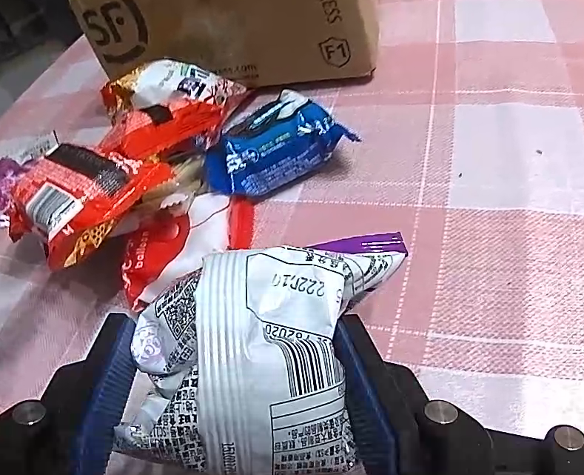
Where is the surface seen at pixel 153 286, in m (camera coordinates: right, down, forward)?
(-0.064, 0.023, 0.206)

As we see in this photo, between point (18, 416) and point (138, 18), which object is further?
point (138, 18)

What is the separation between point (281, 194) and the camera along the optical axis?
251mm

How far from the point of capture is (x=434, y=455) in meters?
0.070

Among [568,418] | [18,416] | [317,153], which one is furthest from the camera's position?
[317,153]

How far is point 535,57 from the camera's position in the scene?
0.268m

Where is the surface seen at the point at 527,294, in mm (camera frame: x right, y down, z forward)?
(98, 24, 170)

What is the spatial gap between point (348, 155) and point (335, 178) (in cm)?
1.9

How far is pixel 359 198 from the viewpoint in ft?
0.768

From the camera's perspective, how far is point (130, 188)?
0.198m

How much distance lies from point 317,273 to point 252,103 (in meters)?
0.240

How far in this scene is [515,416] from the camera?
142mm

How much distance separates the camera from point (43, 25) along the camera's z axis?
2.687m

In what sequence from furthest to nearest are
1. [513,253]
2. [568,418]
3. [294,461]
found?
[513,253]
[568,418]
[294,461]

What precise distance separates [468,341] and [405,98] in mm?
170

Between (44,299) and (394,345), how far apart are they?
209 mm

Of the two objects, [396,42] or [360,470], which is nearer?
[360,470]

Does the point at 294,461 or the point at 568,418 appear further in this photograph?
the point at 568,418

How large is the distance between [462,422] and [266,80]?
0.291m

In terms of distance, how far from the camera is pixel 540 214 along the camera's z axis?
0.192 meters

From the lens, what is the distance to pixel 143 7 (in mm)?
291

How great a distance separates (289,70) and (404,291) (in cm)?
19.2

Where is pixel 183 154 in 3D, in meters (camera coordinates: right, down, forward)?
(-0.059, -0.046, 0.242)
